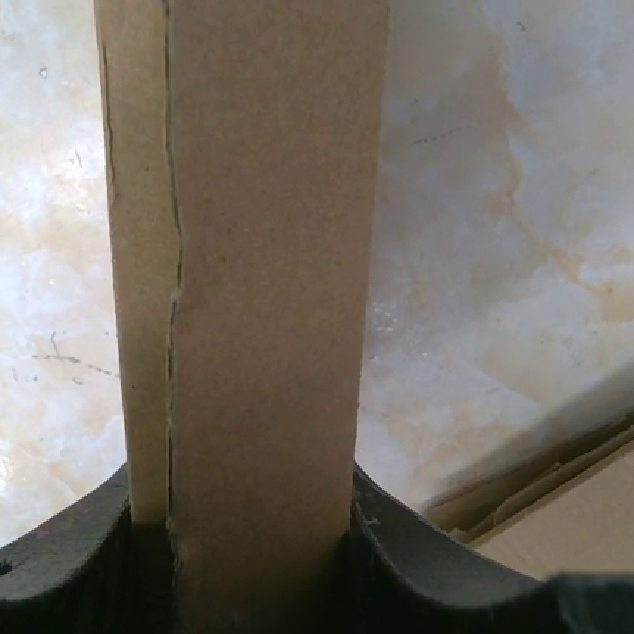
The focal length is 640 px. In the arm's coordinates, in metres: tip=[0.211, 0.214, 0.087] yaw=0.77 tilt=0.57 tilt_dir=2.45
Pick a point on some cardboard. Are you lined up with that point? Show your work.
Cardboard: at (241, 81)
Where the gripper would land: (245, 444)
Error right in the picture ~ 0.005 m
Error up in the picture ~ 0.072 m
Picture right, in the arm's axes = (cos(yaw), sin(yaw)) = (cos(0.77), sin(0.77)) = (0.718, 0.696)
Picture up, in the arm's axes = (-sin(yaw), cos(yaw)) = (-0.696, 0.718)
Move = error right * picture right + error up * picture up = 0.005 * (0.718, 0.696) + 0.072 * (-0.696, 0.718) = (-0.047, 0.055) m
Target = tip + move = (0.211, 0.214) + (-0.047, 0.055) = (0.164, 0.269) m
Distance to move = sqrt((-0.047)**2 + 0.055**2) = 0.072 m
Lined up (within 0.02 m)? 0.072 >= 0.02, so no
